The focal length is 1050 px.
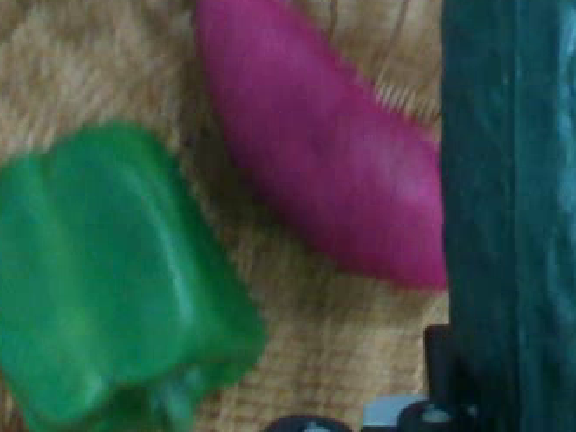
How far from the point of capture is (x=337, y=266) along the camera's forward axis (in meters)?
0.324

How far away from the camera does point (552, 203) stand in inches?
5.17

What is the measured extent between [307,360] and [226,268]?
51 mm

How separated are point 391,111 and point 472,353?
15.5 centimetres

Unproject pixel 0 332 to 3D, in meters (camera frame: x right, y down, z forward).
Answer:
(-0.072, 0.029, 0.274)

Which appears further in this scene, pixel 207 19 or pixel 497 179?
pixel 207 19

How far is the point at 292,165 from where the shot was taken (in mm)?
287

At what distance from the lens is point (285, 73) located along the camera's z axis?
0.291 metres

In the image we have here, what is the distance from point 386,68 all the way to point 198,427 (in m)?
0.125

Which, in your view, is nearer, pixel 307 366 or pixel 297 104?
pixel 297 104

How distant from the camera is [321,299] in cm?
32.5

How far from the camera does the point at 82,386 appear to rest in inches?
10.57

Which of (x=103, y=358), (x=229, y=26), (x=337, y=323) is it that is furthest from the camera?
(x=337, y=323)

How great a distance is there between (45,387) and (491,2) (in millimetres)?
180

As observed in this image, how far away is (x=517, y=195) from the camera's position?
0.133 metres

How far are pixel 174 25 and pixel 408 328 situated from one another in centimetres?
11.6

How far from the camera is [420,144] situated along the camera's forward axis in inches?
11.31

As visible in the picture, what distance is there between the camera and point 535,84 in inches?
5.02

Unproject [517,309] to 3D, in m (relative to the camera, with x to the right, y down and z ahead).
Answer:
(0.030, 0.012, 0.137)

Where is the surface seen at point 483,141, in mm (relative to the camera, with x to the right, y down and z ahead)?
(25, -10, 134)

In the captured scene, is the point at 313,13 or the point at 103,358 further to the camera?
the point at 313,13

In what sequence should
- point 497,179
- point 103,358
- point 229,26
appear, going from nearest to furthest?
1. point 497,179
2. point 103,358
3. point 229,26

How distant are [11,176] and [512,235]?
0.180 m
